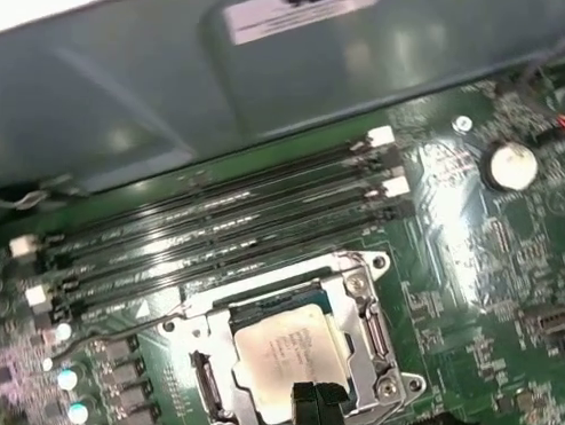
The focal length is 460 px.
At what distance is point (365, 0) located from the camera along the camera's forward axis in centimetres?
9.1

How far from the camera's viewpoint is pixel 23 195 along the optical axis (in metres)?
0.170

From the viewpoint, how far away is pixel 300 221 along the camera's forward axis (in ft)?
0.632

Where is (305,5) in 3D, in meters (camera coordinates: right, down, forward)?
(0.004, -0.039, 0.086)

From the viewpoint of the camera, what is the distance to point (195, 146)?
172 millimetres

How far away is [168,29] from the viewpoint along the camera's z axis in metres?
0.081

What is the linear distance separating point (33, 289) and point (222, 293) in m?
0.073

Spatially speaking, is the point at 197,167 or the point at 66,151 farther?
the point at 197,167

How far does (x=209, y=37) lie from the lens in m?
0.088

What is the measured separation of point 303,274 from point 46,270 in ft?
0.339

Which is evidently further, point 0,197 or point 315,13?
point 0,197

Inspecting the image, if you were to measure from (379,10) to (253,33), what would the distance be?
28 mm

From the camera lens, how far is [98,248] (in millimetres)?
191

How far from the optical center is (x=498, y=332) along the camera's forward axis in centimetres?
19.4

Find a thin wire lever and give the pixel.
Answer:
(106, 337)

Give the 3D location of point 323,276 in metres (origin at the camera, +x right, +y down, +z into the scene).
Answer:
(0.017, 0.027, 0.191)

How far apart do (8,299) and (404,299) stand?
6.67 inches

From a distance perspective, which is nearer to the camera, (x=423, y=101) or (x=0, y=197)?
(x=0, y=197)
